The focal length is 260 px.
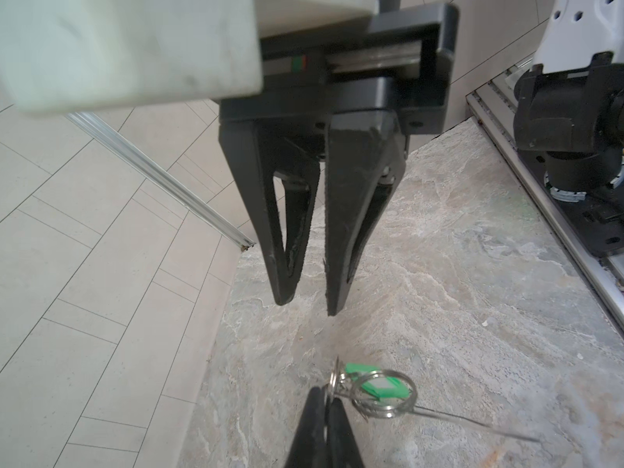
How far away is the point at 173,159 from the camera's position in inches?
29.09

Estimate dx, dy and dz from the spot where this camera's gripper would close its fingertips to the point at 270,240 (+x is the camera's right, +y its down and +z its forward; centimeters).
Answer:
(-2.0, -5.3, 2.6)

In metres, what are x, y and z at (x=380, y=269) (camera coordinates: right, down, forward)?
(0.121, 0.060, 0.461)

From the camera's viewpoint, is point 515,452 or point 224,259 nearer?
point 515,452

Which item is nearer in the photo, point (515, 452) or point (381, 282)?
point (515, 452)

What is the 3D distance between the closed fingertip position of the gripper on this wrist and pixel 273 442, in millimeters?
407

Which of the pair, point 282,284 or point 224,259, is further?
point 224,259

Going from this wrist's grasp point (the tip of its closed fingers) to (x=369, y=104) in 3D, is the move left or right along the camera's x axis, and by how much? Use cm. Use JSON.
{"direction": "right", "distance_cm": 1.7}

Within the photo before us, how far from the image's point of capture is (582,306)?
0.860 feet

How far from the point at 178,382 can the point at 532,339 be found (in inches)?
26.80

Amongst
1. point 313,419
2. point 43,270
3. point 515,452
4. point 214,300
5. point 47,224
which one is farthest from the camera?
point 214,300

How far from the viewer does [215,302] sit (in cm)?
75.8

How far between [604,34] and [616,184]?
15.7 centimetres

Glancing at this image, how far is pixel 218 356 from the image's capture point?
24.81 inches

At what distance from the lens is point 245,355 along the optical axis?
56.8 centimetres

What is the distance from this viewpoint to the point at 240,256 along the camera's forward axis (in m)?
0.892

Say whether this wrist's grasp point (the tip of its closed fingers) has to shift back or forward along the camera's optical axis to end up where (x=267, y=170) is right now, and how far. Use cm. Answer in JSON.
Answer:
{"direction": "forward", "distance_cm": 2.0}

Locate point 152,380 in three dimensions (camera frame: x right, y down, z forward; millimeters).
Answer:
(-352, 301, 570)

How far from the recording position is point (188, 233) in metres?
0.779

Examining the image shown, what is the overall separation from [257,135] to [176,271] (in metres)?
0.707

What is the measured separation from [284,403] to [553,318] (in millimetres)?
392

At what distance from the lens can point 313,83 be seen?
0.304 ft

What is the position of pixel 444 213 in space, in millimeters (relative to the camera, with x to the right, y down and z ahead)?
(223, -30, 438)

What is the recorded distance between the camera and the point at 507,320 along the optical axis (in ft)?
0.971

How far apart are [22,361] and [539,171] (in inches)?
33.57

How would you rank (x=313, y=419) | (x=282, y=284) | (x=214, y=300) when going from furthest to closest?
(x=214, y=300) → (x=282, y=284) → (x=313, y=419)

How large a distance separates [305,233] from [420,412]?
283 millimetres
